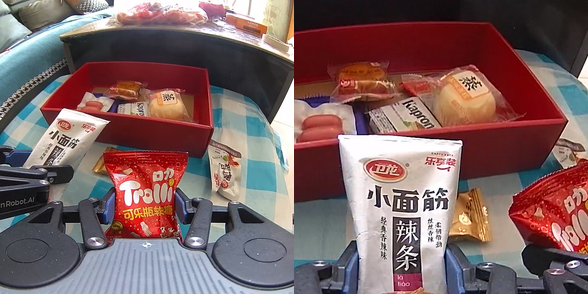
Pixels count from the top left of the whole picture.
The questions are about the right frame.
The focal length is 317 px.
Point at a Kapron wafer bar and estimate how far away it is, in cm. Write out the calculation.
Location: (405, 120)
Edges: (368, 119), (430, 111)
Size in pixels = sqrt((430 - 368)^2 + (119 - 111)^2) = 63 px
Physical size ≈ 6.1 cm
Distance from the camera = focal length * physical size / size in pixels = 317 * 6.1 / 63 = 30.7 cm
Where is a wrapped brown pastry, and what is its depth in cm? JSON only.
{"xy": [362, 80], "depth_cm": 30.8}
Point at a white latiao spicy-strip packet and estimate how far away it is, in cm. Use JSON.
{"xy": [402, 216], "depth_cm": 14.6}
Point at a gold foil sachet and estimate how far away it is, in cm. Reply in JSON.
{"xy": [470, 216], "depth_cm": 25.7}
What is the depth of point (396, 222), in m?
0.14
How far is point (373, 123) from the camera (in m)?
0.30
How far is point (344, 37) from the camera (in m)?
0.33
